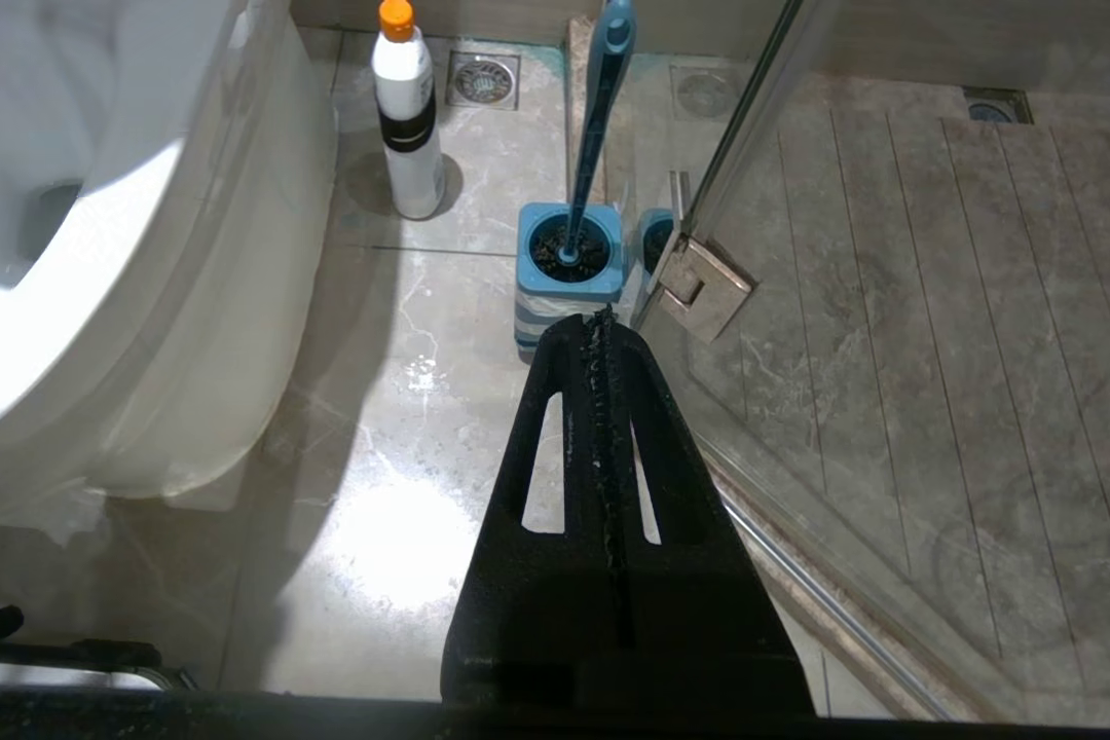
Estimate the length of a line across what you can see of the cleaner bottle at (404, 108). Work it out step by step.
Actual size ≈ 6.1 cm
Opposite edges: (378, 112), (435, 104)
Size in pixels = √((435 - 378)² + (112 - 104)²) = 58 px
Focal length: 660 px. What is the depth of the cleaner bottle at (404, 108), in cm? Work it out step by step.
Depth = focal length × actual size / size in pixels = 660 × 6.1 / 58 = 69.4 cm
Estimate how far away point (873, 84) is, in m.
0.300
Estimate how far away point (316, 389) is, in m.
0.745
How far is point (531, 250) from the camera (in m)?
0.645
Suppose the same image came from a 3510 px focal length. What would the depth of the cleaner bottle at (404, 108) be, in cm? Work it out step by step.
Depth = focal length × actual size / size in pixels = 3510 × 6.1 / 58 = 369.2 cm
